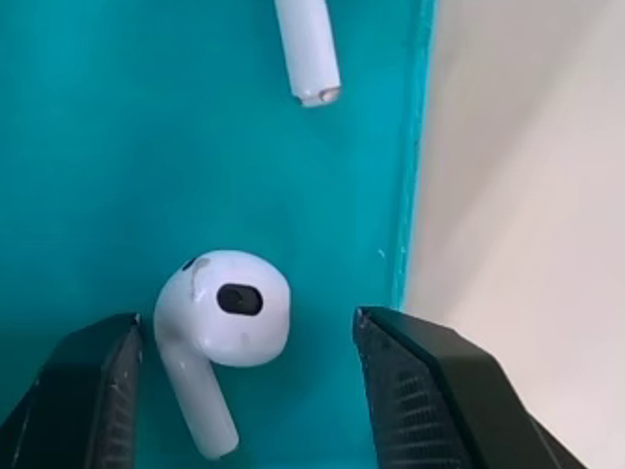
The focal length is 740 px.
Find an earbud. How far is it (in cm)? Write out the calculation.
Position in the image: (222, 311)
Edge pixels: (181, 405), (252, 257)
Size in the image = √((252 - 181)² + (405 - 257)²) = 164 px
True size ≈ 2.4 cm
Depth = focal length · true size / size in the image = 740 · 2.4 / 164 = 10.8 cm
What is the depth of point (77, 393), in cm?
7.1
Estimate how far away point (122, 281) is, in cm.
10.6
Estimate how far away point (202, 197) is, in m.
0.108
